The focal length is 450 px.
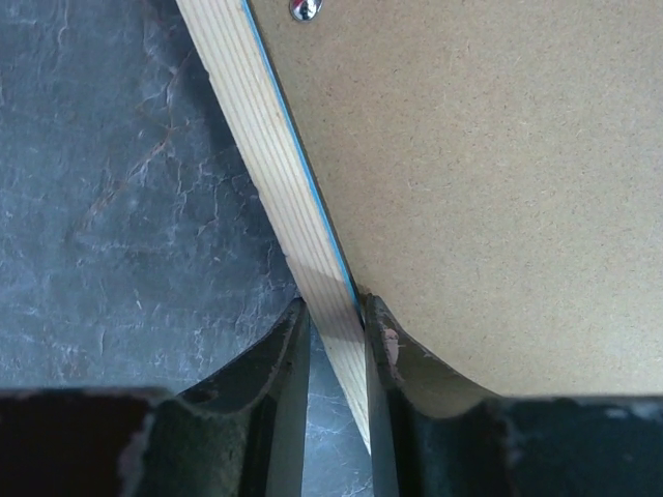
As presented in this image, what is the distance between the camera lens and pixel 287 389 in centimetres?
8.5

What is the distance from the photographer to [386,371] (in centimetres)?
8.6

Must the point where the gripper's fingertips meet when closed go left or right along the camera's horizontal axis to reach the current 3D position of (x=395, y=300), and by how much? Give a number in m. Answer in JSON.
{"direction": "right", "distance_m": 0.021}

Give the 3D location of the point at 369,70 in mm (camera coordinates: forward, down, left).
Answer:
(128, -51, -11)

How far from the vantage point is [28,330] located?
16.3 cm

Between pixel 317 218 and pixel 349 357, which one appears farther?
pixel 349 357

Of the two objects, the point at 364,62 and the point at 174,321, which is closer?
the point at 364,62

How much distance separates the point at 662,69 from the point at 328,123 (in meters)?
0.099

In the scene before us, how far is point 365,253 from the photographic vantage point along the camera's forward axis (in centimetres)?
15.3

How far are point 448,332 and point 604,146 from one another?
0.082m

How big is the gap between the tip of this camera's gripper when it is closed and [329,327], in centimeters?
0.9

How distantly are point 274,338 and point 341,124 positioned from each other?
0.067 metres

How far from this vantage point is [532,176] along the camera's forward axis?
0.141 m

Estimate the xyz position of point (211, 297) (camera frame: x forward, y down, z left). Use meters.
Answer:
(0.160, 0.017, 0.042)

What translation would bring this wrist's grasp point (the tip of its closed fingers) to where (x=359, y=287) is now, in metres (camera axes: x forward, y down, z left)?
(0.010, -0.005, -0.008)

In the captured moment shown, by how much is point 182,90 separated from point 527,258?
0.409ft

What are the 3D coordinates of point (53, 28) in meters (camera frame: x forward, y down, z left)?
(0.125, -0.061, 0.077)

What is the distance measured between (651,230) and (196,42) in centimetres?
15.5

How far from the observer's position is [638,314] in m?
0.164

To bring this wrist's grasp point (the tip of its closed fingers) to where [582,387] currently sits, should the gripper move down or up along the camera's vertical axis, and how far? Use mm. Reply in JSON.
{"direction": "down", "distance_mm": 38}

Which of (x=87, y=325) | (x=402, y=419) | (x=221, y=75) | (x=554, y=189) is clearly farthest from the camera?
(x=87, y=325)

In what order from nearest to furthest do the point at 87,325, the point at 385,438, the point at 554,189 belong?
the point at 385,438
the point at 554,189
the point at 87,325

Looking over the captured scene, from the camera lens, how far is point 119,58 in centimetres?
12.8

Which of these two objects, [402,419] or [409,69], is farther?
[409,69]

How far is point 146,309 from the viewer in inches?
6.35

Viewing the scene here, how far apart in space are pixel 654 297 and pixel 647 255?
19mm

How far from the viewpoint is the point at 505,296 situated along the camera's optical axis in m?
0.161
